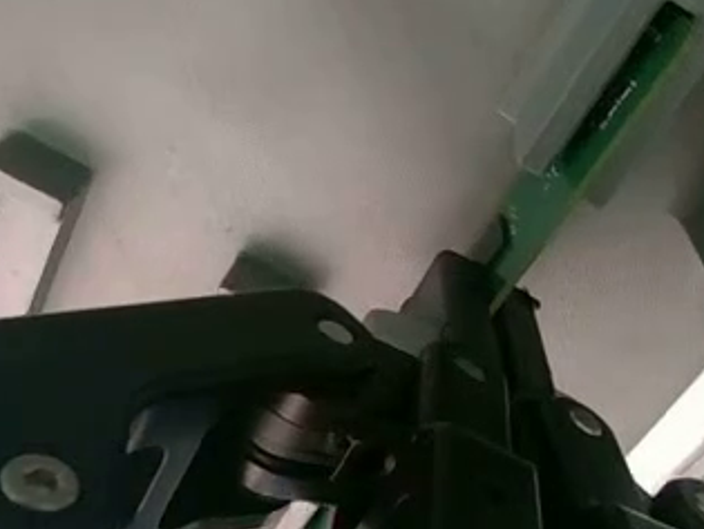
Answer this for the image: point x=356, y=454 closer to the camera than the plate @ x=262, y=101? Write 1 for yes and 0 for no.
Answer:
1
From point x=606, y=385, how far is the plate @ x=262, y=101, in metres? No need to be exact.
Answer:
0.08
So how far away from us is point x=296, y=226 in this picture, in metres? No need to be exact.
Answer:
0.17
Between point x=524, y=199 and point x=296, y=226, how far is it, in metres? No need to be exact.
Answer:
0.04
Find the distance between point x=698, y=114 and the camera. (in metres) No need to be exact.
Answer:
0.15
